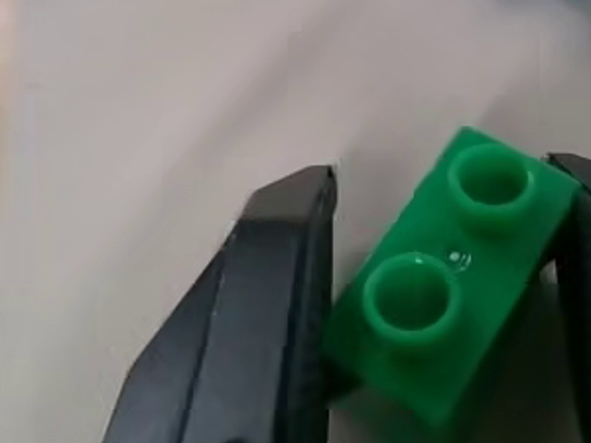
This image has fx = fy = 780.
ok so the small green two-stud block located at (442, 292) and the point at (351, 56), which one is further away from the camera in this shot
The point at (351, 56)
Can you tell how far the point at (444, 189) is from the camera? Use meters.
About 0.087 meters
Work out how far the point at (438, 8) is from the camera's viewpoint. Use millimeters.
About 133 millimeters
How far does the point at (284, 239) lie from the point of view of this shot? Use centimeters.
About 7.9 centimeters
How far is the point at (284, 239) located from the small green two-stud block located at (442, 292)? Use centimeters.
About 1.7 centimeters
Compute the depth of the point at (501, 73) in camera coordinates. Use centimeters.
About 12.3 centimeters
